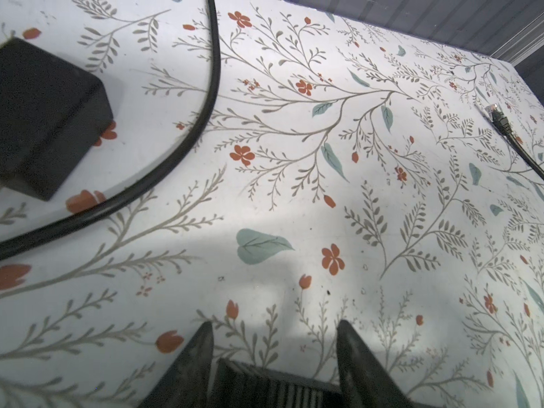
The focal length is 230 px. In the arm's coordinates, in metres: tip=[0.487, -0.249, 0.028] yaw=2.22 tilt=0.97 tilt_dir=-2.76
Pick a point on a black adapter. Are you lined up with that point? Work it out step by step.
Black adapter: at (30, 114)
Spot straight below the gripper: (260, 335)
Error right in the picture ~ -0.099 m
Error up in the picture ~ 0.070 m
Picture right, in the arm's axes = (cos(yaw), sin(yaw)) = (cos(2.22), sin(2.22)) = (-0.605, 0.797)
Picture up, in the arm's axes = (-sin(yaw), cos(yaw)) = (-0.797, -0.605)
Move = error right * picture right + error up * picture up = -0.099 * (-0.605, 0.797) + 0.070 * (-0.797, -0.605) = (0.004, -0.121) m
Target = tip + move = (0.487, -0.249) + (0.004, -0.121) = (0.491, -0.370) m
Distance to move = sqrt(0.004**2 + (-0.121)**2) = 0.121 m
Lined up (within 0.02 m)? 0.121 >= 0.02, so no
